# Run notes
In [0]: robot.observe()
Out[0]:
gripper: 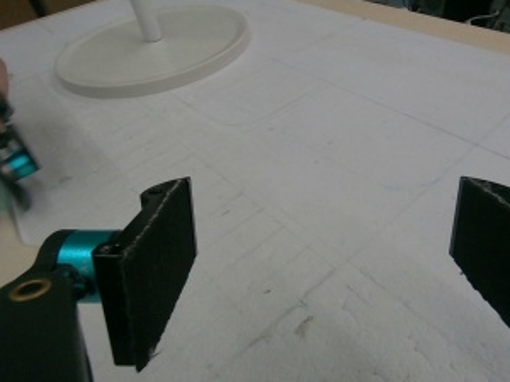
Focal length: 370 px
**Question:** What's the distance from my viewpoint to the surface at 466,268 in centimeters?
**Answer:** approx. 9.4 cm

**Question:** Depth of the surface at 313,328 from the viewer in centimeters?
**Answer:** approx. 15.7 cm

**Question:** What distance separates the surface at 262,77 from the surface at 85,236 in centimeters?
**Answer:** approx. 27.9 cm

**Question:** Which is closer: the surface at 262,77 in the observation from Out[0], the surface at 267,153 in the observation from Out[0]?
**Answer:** the surface at 267,153 in the observation from Out[0]

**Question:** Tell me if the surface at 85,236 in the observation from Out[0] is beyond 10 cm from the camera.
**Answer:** no

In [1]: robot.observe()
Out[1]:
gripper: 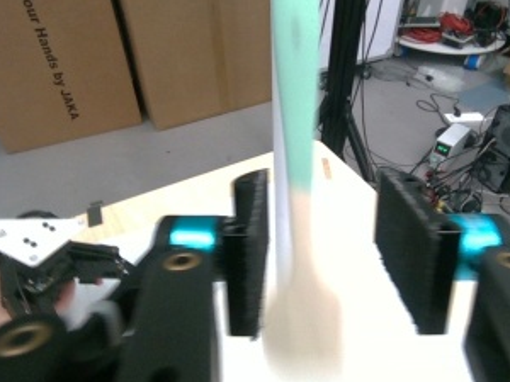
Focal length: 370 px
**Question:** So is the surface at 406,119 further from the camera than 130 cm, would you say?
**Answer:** yes

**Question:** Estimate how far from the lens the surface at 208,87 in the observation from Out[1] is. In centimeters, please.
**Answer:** approx. 188.4 cm

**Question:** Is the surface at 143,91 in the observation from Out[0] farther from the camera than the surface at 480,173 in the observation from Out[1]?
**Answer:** no

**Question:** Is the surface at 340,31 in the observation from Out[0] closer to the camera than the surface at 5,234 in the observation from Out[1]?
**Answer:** no

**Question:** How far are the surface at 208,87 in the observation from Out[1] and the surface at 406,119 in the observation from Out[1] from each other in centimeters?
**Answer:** approx. 109.3 cm

